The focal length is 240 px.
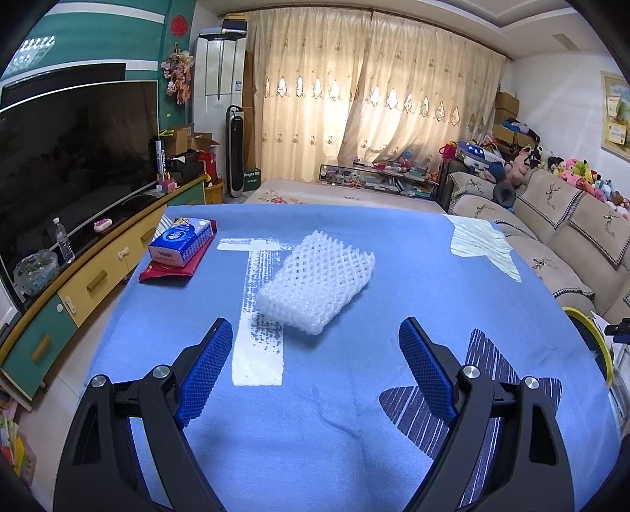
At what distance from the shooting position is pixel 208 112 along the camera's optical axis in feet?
6.330

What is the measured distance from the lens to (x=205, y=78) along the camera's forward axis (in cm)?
170.0

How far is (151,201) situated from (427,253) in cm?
164.4

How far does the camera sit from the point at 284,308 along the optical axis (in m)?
0.194

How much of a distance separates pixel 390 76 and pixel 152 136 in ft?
8.007

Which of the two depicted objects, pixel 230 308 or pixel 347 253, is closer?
pixel 230 308

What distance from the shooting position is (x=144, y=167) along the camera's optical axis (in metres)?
1.421

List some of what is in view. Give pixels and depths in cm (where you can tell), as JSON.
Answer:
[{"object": "foam net", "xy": [315, 281]}, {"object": "blue cloth", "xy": [315, 433], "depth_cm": 13.1}]

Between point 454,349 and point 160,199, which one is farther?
point 160,199

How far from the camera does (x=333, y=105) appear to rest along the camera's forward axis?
2327mm

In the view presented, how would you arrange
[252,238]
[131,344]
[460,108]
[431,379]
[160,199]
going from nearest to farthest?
[431,379], [131,344], [252,238], [160,199], [460,108]

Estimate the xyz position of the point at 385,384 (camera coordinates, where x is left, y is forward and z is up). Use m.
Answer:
(-0.055, 0.163, -0.096)

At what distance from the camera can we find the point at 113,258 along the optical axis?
1035 mm

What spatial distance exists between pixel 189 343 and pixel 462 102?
3196 millimetres

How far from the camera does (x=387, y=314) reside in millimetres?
226

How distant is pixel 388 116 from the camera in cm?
230.0

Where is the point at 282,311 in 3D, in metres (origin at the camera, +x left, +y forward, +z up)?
(0.025, 0.194, -0.042)

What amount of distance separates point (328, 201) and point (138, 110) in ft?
5.658
